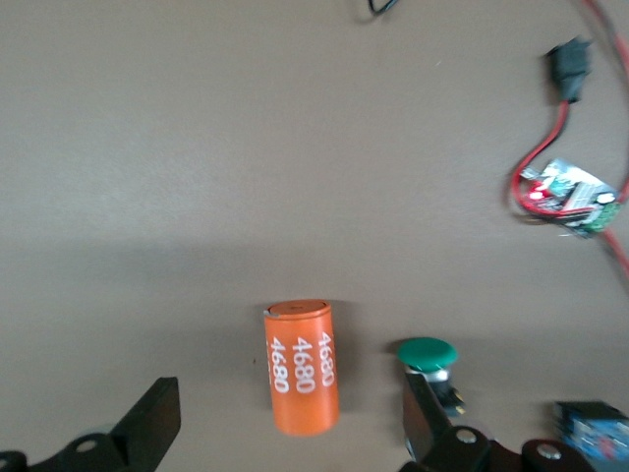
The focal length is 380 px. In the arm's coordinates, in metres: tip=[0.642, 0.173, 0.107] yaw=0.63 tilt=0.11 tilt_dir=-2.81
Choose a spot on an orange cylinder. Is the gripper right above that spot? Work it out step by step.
Orange cylinder: pixel (298, 324)
Going straight down, the gripper lands at: (314, 330)
Error right in the image ≈ -0.009 m
Error up in the image ≈ 0.004 m
Image right, in the arm's axes = (cos(yaw), sin(yaw)) = (cos(0.63), sin(0.63)) = (0.808, 0.589)
Image up, in the arm's axes = (-sin(yaw), cos(yaw)) = (-0.589, 0.808)
Move = error right × image right + error up × image up = -0.009 × (0.808, 0.589) + 0.004 × (-0.589, 0.808) = (-0.010, -0.002) m
New position = tip + move = (0.642, 0.173) + (-0.010, -0.002) = (0.632, 0.171) m
Length of the move = √((-0.010)² + (-0.002)²) = 0.010 m
Lined up (within 0.02 m)? 0.010 < 0.02, so yes
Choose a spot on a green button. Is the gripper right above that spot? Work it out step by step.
Green button: pixel (425, 354)
Going straight down, the gripper lands at: (314, 330)
Error right in the image ≈ 0.072 m
Error up in the image ≈ -0.020 m
Image right, in the arm's axes = (cos(yaw), sin(yaw)) = (cos(0.63), sin(0.63)) = (0.808, 0.589)
Image up, in the arm's axes = (-sin(yaw), cos(yaw)) = (-0.589, 0.808)
Move = error right × image right + error up × image up = 0.072 × (0.808, 0.589) + (-0.020) × (-0.589, 0.808) = (0.070, 0.026) m
New position = tip + move = (0.642, 0.173) + (0.070, 0.026) = (0.712, 0.199) m
Length of the move = √(0.070² + 0.026²) = 0.075 m
Lined up (within 0.02 m)? 0.075 ≥ 0.02, so no
